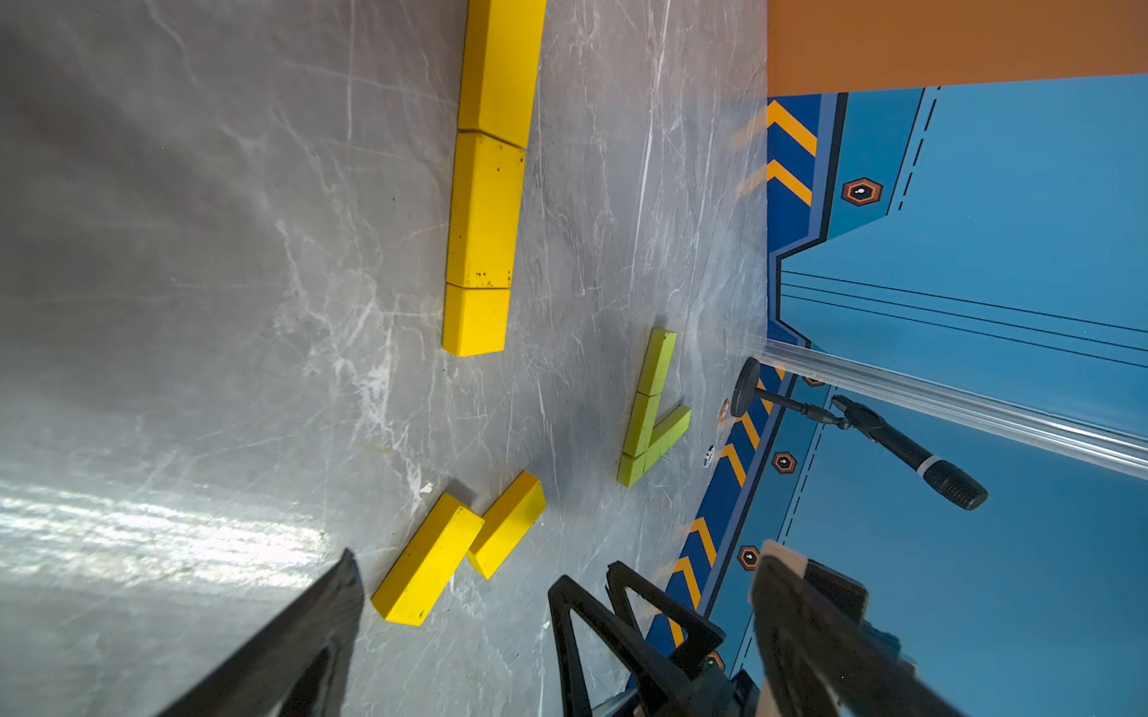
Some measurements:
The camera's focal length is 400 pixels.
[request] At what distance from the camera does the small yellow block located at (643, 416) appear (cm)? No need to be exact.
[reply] Approx. 39 centimeters
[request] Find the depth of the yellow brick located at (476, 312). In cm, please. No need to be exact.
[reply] Approx. 19 centimeters
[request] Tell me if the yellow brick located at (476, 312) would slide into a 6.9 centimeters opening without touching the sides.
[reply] Yes
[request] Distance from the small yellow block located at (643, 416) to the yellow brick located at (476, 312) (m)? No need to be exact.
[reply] Approx. 0.25 meters
